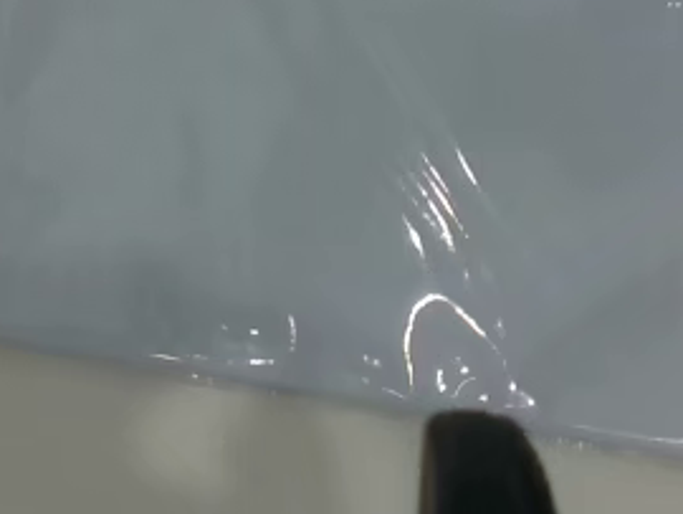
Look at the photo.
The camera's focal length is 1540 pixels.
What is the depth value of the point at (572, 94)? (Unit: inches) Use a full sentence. The camera sees the point at (572, 94) at a depth of 14.4 inches.
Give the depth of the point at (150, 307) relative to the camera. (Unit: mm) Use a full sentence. The point at (150, 307) is at a depth of 344 millimetres.
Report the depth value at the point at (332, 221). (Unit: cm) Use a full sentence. Along the camera's viewing axis, the point at (332, 221) is 35.2 centimetres out.
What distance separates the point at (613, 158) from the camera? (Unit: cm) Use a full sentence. From the viewpoint of this photo, the point at (613, 158) is 36.6 centimetres away.
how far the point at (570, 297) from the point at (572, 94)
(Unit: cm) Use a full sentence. The point at (572, 94) lies at a distance from the point at (570, 297) of about 4.7 centimetres.
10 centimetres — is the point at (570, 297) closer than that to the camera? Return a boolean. False
